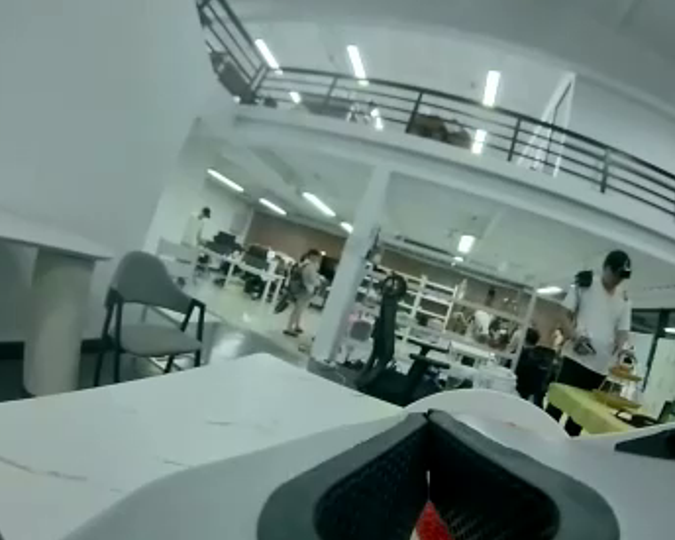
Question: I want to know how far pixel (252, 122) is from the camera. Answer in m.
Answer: That's 4.062 metres.

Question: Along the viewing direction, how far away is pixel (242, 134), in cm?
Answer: It's roughly 407.6 centimetres from the lens.

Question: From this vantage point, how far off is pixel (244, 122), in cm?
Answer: 411.3 centimetres or so.

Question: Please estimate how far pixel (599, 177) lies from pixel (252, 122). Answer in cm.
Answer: Approximately 481.2 centimetres.

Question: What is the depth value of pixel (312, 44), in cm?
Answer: Close to 565.9 centimetres.

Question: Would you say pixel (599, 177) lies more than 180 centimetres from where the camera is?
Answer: yes

